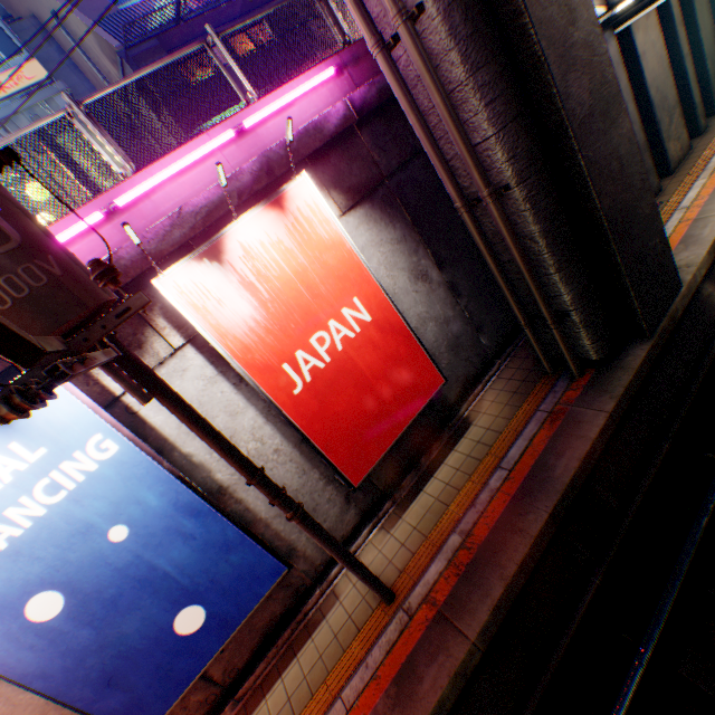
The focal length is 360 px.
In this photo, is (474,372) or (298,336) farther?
(474,372)

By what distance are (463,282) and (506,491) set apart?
435cm

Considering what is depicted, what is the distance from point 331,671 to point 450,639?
77.4 inches

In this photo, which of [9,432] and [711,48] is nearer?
[9,432]

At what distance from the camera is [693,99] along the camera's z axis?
35.3ft

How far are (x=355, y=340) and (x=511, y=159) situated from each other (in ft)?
11.6

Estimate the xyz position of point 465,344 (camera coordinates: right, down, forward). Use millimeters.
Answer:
(2417, -288, 8016)

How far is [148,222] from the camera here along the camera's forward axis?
528 centimetres

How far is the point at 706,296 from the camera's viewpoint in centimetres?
727

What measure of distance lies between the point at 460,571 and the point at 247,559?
10.4 ft

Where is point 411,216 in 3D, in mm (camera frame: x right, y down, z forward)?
(1080, -2818, 7129)

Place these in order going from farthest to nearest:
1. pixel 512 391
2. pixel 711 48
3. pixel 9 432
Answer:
1. pixel 711 48
2. pixel 512 391
3. pixel 9 432

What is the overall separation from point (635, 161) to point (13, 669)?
11021 millimetres

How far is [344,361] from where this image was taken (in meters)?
5.84

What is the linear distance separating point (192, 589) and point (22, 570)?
75.5 inches

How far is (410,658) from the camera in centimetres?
484

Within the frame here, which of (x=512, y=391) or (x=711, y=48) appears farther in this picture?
(x=711, y=48)

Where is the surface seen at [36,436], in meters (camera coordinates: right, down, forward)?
(-3.62, 0.89, 4.03)

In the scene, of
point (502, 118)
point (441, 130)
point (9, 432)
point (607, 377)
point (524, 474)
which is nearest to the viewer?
point (9, 432)

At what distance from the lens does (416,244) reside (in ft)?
23.7

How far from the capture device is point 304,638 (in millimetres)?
6031

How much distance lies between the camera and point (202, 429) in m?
4.12

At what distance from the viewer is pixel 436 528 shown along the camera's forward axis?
240 inches
